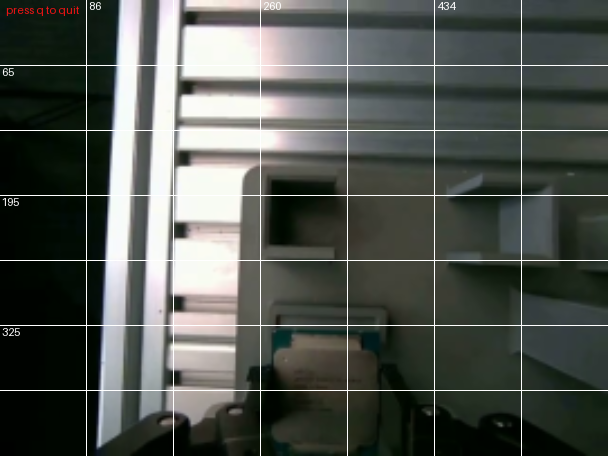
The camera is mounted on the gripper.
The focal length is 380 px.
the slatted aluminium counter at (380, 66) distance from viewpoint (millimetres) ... 207
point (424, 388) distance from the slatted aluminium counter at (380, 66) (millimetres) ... 173
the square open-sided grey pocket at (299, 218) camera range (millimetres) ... 199
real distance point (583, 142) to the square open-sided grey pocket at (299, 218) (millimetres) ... 160
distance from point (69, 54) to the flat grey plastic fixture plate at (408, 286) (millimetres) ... 1273
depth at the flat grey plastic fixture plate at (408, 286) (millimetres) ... 195
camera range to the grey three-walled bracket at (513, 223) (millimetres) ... 183
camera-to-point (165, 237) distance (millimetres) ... 206
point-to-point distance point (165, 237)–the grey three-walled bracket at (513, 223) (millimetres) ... 180
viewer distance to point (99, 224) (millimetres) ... 1059
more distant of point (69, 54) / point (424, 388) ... point (69, 54)
